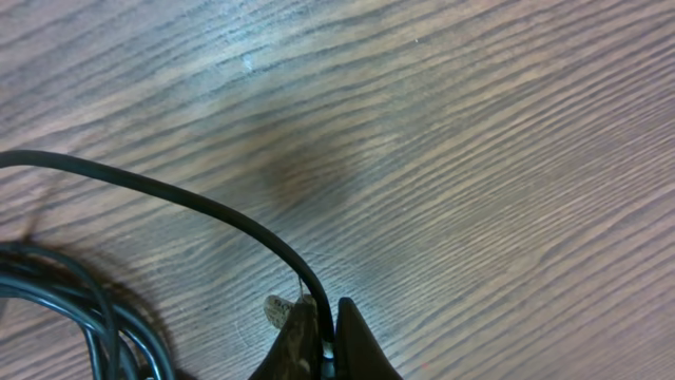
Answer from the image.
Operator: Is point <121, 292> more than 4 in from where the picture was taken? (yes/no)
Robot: Yes
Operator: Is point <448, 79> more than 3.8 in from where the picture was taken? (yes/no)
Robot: Yes
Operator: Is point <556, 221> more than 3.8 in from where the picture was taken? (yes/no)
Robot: Yes
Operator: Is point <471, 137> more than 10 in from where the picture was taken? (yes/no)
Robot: No
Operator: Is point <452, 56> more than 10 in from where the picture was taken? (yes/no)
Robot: No
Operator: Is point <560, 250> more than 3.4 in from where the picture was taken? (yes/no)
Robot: Yes
